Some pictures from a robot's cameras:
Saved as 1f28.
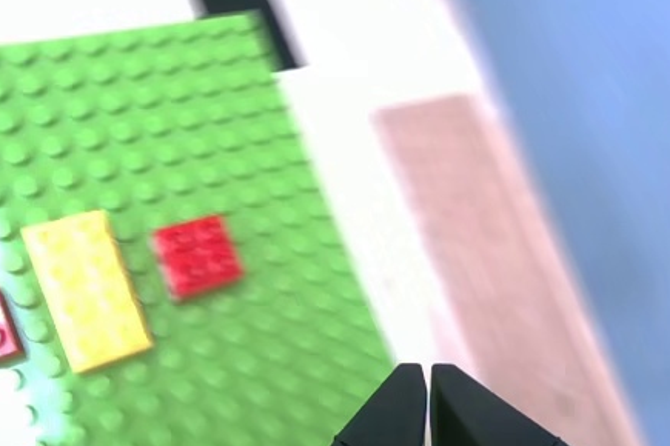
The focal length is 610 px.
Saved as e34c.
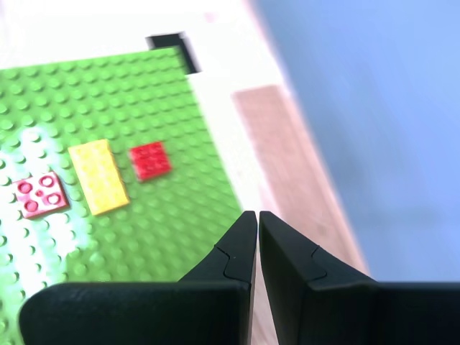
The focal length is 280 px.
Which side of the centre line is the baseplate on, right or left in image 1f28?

Left.

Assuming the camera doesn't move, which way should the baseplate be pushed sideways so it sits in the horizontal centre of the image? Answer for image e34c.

Right.

